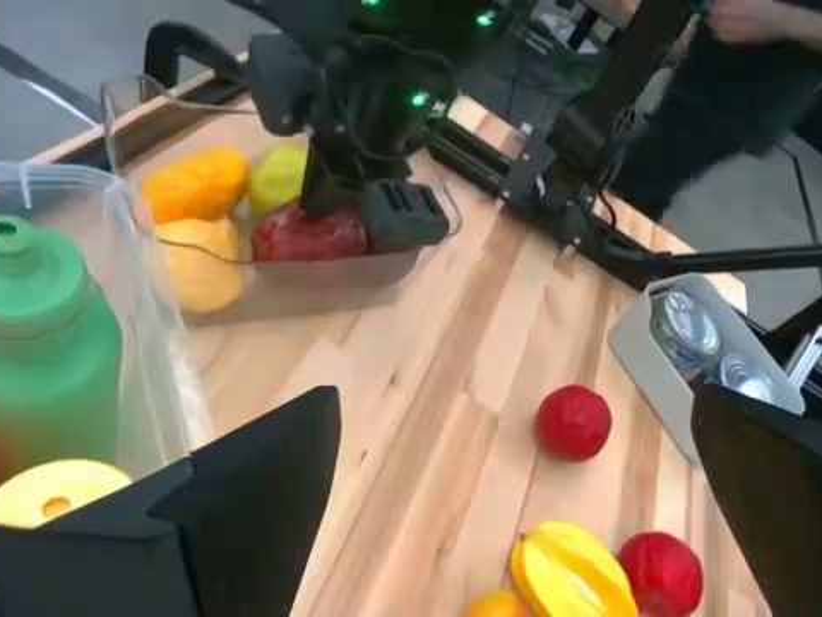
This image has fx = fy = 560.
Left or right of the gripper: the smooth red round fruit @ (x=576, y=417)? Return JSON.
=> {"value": "right"}
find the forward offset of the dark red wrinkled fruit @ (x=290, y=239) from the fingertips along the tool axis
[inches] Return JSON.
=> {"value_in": 13.4}
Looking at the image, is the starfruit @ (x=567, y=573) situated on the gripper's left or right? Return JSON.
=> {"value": "right"}
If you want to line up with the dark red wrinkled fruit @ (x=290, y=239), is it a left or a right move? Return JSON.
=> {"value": "left"}
